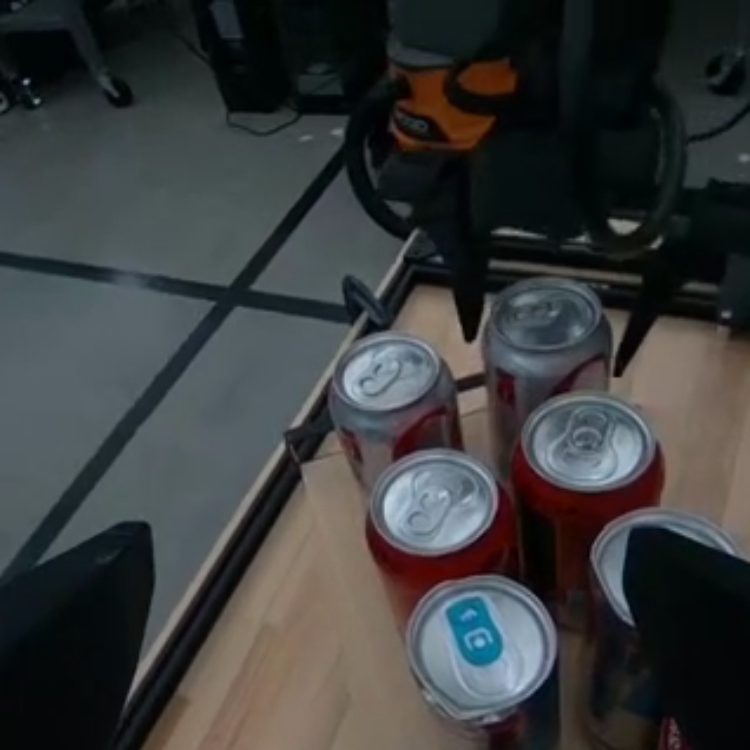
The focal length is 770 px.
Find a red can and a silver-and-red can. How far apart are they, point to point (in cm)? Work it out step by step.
Red can: pixel (439, 505), depth ≈ 32.0 cm
Silver-and-red can: pixel (548, 338), depth ≈ 36.9 cm
Difference across the image ≈ 9.7 cm
Depth difference = 36.9 - 32.0 = 4.9 cm
Distance = √(difference across the image² + depth difference²) = √(9.7² + 4.9²) = 10.9 cm
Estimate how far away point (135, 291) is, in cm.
243.4
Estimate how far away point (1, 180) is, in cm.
317.4
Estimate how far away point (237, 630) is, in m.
0.61
